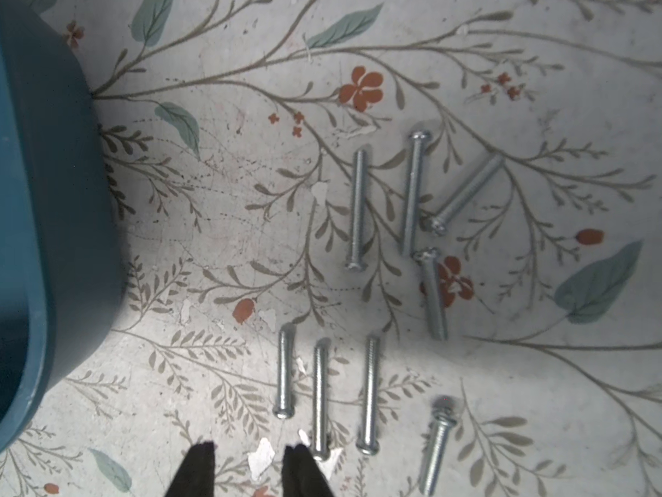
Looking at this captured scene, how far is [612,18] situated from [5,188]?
0.805ft

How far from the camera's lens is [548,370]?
0.515 feet

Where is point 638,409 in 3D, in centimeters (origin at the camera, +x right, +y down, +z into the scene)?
(10.7, 5.4, 15.8)

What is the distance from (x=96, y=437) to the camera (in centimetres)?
15.3

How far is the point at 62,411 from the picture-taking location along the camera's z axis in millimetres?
152

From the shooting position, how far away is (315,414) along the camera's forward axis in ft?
0.497

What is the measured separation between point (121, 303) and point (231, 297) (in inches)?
2.00

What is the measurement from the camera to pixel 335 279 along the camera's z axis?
0.500 ft

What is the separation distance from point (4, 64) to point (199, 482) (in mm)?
104

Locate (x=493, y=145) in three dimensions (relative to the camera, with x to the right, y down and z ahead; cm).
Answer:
(5.7, -3.5, 15.1)

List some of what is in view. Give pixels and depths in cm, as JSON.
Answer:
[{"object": "floral tabletop", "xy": [595, 103], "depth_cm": 15.1}]

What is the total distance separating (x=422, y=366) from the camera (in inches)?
6.13

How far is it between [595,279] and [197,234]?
0.150 metres

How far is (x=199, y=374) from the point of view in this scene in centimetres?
15.3

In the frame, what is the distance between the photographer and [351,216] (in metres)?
0.147
